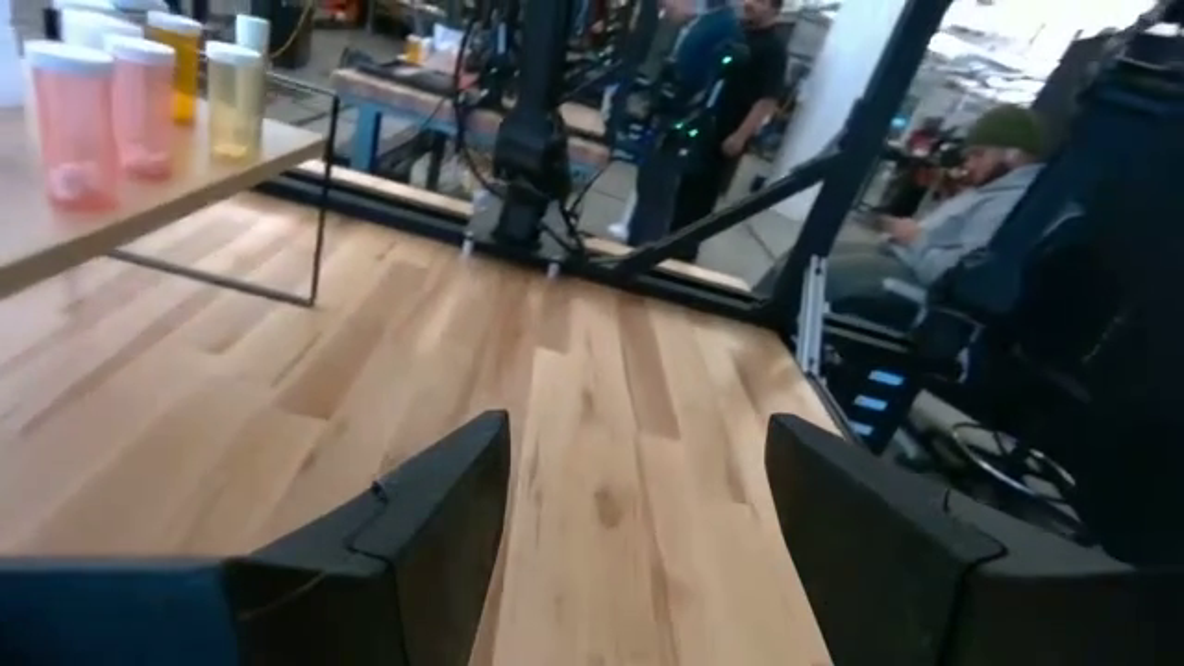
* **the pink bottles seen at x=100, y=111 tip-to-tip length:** 6 centimeters
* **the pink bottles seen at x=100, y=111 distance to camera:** 24 centimeters
